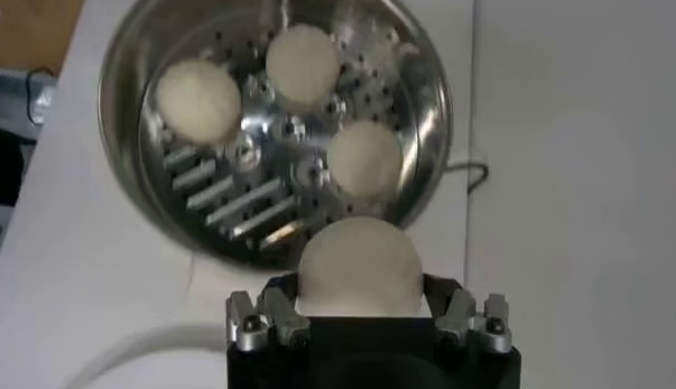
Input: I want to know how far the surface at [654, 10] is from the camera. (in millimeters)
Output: Maybe 704mm.
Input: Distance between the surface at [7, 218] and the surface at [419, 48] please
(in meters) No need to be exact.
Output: Approximately 1.03m.
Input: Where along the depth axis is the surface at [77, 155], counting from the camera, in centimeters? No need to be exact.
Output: Its depth is about 48cm.
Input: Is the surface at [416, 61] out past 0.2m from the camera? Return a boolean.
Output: true
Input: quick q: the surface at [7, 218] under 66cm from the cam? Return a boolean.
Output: false
